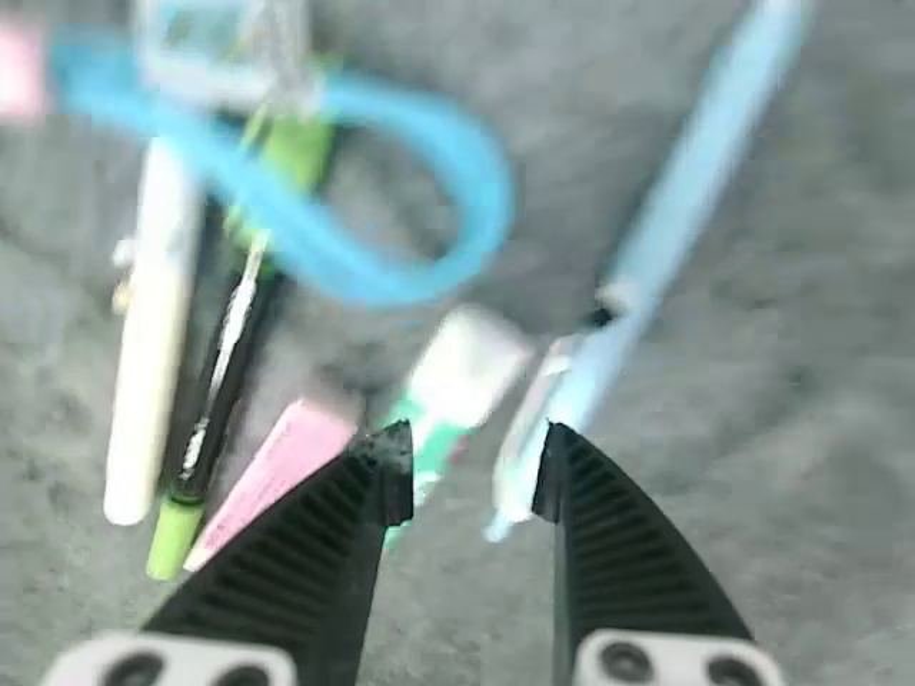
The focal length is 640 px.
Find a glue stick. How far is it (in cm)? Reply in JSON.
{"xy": [449, 379], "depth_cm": 14.6}
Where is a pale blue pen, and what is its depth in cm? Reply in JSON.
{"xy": [686, 202], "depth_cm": 14.5}
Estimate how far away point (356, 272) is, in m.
0.15
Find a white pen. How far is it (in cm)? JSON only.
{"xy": [149, 358], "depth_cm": 14.8}
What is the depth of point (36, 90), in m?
0.14
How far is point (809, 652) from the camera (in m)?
0.19
